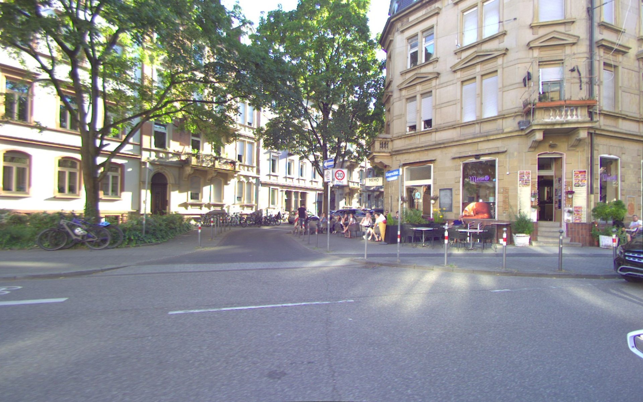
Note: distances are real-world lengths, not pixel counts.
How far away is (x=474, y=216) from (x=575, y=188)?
4.04 meters

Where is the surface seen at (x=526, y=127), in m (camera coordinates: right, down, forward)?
(8.35, -3.02, 13.58)

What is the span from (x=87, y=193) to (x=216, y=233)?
5.78m

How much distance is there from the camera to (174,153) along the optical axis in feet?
84.4

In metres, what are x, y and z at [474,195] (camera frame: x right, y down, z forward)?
(8.50, -0.43, 18.69)

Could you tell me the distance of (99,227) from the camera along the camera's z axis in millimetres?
10505

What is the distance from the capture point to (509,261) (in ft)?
31.4

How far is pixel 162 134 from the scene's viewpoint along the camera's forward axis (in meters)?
27.4

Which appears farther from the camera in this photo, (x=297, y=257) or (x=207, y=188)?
(x=207, y=188)

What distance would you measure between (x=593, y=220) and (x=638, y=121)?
225 inches

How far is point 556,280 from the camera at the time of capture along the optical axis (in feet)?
24.5

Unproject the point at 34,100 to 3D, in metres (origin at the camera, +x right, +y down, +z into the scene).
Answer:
(-16.41, -5.62, 18.69)

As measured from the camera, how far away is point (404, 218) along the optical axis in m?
15.1

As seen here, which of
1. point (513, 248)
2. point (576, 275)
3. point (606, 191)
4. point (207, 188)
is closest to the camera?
point (576, 275)

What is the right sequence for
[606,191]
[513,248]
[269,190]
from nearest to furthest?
[513,248] < [606,191] < [269,190]

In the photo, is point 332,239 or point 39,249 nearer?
point 39,249

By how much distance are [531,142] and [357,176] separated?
3763 centimetres

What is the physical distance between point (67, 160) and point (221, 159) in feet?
36.9

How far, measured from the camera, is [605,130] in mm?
14098

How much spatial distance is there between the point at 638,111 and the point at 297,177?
29365 mm

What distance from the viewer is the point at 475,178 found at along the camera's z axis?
15789 mm

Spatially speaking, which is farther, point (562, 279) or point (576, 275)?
point (576, 275)

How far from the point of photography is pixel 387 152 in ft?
65.7
